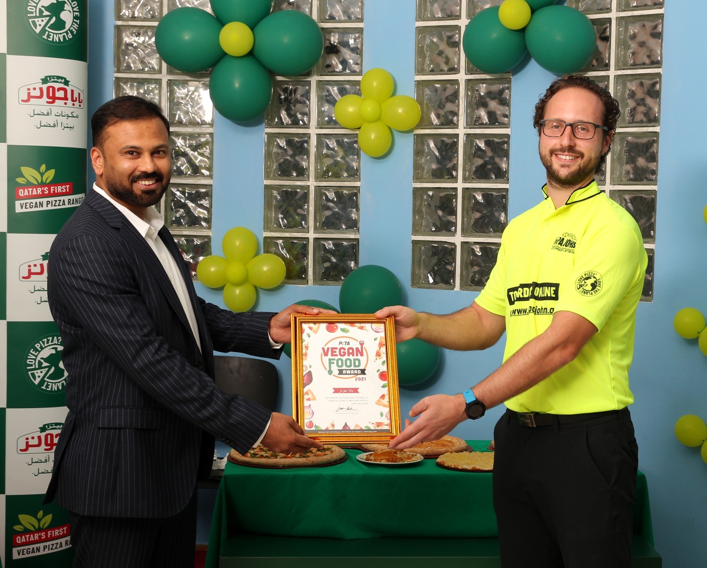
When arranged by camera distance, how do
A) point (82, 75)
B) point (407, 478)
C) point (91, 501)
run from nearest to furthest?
point (91, 501)
point (407, 478)
point (82, 75)

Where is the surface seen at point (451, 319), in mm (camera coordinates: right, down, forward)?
(337, 122, 2648)

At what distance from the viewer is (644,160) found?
3.77 metres

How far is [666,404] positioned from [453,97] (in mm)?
1890

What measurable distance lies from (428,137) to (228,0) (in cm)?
122

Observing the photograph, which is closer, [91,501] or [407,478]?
[91,501]

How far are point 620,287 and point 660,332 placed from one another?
1898 millimetres

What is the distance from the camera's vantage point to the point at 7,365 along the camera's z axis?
3.51m

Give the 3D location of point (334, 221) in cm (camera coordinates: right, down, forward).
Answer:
(-10, -34, 418)

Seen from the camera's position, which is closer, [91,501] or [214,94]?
[91,501]

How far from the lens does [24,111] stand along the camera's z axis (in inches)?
136

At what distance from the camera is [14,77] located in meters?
3.45

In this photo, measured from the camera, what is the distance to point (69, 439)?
212 cm

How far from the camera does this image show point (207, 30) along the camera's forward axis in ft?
12.3

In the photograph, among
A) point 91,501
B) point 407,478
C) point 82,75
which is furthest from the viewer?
point 82,75

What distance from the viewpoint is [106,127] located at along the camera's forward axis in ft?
7.38

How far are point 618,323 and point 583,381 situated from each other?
20cm

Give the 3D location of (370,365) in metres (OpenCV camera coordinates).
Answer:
(0.05, 0.25, 2.40)

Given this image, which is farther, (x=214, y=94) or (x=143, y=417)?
(x=214, y=94)

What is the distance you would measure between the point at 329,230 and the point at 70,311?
2217 mm

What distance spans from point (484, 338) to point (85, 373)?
4.27ft

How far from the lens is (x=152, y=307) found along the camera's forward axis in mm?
2135

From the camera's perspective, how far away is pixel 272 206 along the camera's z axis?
422 centimetres
